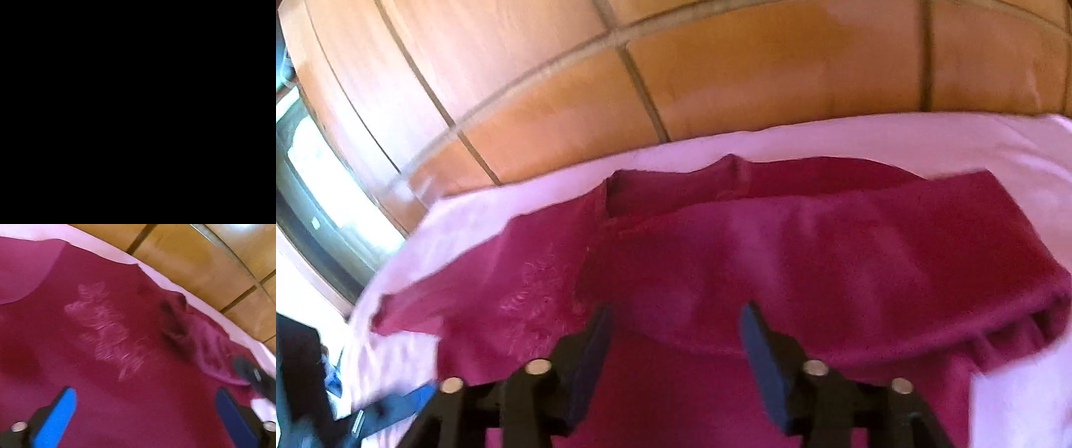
The small maroon T-shirt at (91, 366) lies at roughly 0.17 meters from the camera.
The camera depth at the point at (15, 359) is 0.13 meters.
A string stretched from the small maroon T-shirt at (91, 366) to the point at (255, 249) would measure 0.51 meters.
